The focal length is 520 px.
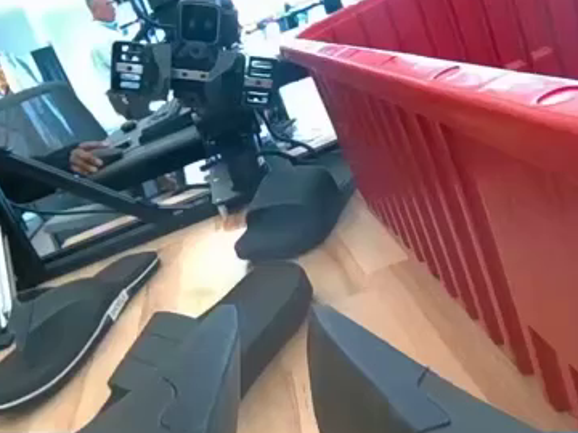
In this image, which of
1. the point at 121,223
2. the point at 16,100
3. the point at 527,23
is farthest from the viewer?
the point at 16,100

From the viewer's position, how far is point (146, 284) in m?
0.627

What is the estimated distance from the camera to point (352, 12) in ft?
1.914

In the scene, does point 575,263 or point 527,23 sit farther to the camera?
point 527,23

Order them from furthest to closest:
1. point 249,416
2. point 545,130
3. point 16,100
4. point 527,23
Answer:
1. point 16,100
2. point 527,23
3. point 249,416
4. point 545,130

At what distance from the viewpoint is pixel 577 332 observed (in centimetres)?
21.6

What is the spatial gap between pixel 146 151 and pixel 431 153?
897mm

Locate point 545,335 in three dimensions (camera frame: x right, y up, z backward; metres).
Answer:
(0.118, -0.056, -0.253)

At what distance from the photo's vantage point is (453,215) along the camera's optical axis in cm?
29.5

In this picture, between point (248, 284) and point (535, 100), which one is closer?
point (535, 100)

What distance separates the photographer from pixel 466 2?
597 mm

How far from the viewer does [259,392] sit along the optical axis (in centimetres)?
38.3

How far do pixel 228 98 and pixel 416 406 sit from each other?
1.804ft

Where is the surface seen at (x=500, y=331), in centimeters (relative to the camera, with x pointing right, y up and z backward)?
(12.2, -6.7, -31.5)

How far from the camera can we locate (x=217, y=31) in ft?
1.879

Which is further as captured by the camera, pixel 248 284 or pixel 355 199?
pixel 355 199

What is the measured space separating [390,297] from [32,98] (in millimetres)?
1508

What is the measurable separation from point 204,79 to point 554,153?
478 mm

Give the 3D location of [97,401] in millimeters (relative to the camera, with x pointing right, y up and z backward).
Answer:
(-168, -162, -434)

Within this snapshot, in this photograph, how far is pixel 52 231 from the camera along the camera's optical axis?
0.853 metres

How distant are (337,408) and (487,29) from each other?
0.609 meters

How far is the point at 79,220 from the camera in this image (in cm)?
86.8

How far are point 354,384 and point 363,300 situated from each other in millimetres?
371
